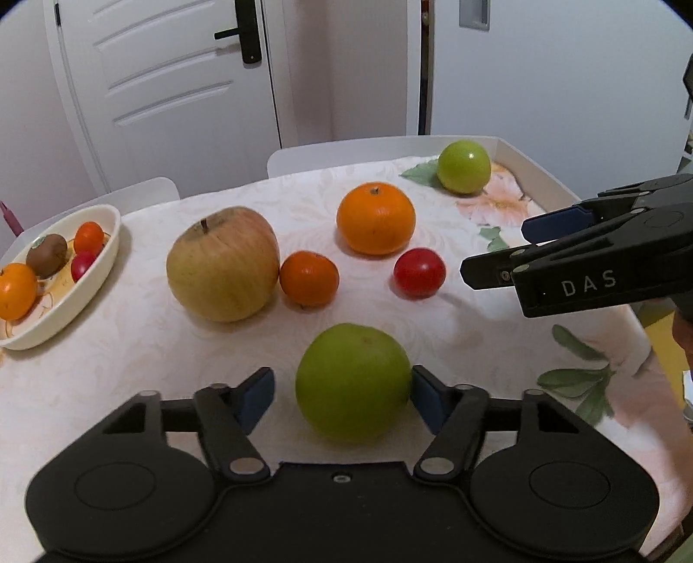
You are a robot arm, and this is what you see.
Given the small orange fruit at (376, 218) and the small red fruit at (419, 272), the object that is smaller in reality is the small red fruit.
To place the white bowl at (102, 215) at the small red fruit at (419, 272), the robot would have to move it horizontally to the right in the image.
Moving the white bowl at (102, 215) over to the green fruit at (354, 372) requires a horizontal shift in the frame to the right.
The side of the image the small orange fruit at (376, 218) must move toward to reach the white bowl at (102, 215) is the left.
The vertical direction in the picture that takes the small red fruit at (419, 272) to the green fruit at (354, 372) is down.
